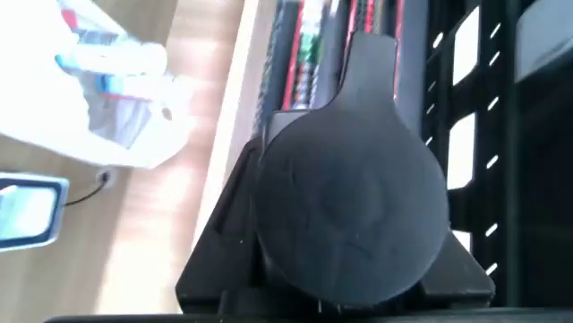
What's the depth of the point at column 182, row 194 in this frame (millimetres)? 622 mm
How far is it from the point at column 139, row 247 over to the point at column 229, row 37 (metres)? 0.515 m
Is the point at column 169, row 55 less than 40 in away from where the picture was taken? yes
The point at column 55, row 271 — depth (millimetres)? 490 mm
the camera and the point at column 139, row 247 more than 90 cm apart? no
